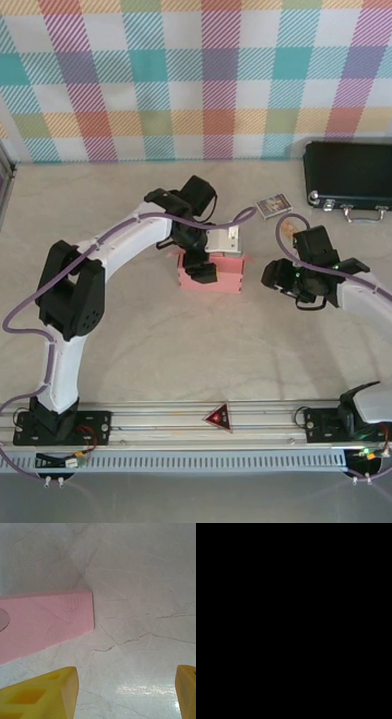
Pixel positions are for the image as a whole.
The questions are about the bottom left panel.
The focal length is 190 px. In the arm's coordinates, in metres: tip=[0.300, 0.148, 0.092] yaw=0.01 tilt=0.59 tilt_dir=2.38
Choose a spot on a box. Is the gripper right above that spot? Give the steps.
Box: at (33, 626)
Going straight down, the gripper lands at: (166, 639)
Error right in the image ≈ -0.076 m
Error up in the image ≈ 0.019 m
Image right, in the arm's axes = (cos(yaw), sin(yaw)) = (cos(0.01), sin(0.01)) = (1.000, 0.010)
Image up, in the arm's axes = (-sin(yaw), cos(yaw)) = (-0.010, 1.000)
Move = error right * image right + error up * image up = -0.076 * (1.000, 0.010) + 0.019 * (-0.010, 1.000) = (-0.076, 0.018) m
New position = tip + move = (0.300, 0.148) + (-0.076, 0.018) = (0.224, 0.166) m
Distance to move = sqrt((-0.076)^2 + 0.018^2) = 0.078 m
Lined up (within 0.02 m)? 0.078 >= 0.02, so no
